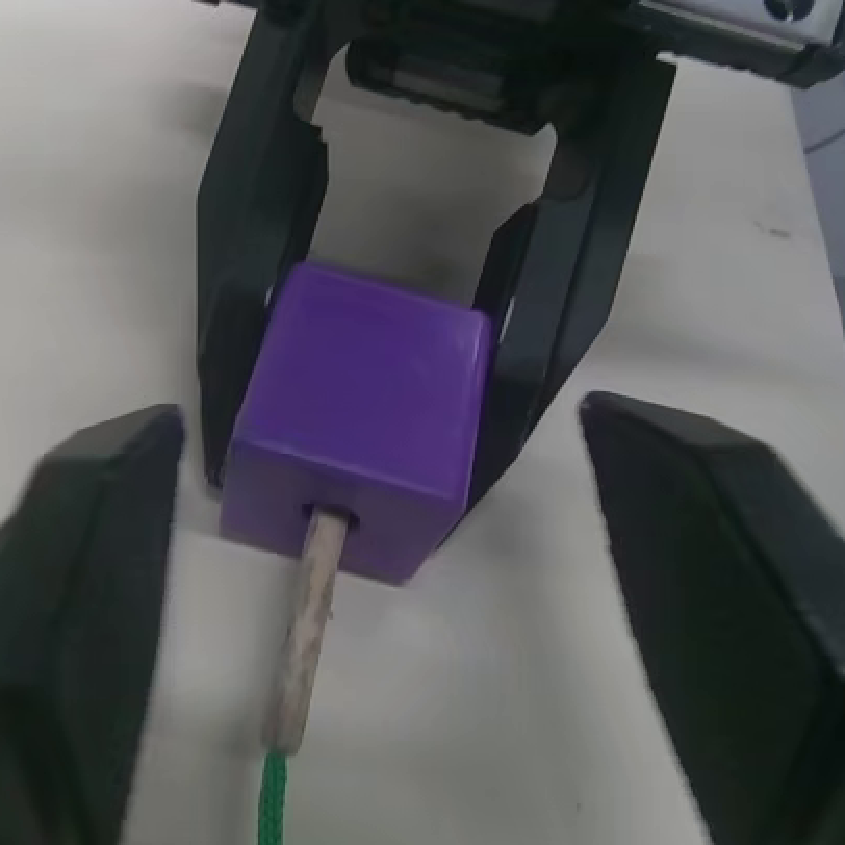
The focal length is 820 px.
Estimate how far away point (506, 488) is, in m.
0.119
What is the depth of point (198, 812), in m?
0.095
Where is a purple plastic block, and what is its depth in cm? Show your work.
Position in the image: (359, 417)
Endpoints: (248, 395), (471, 456)
Size in pixels = sqrt((471 - 248)^2 + (456 - 395)^2) = 231 px
Physical size ≈ 2.7 cm
Distance from the camera = focal length * physical size / size in pixels = 820 * 2.7 / 231 = 9.6 cm
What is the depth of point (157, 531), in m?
0.079
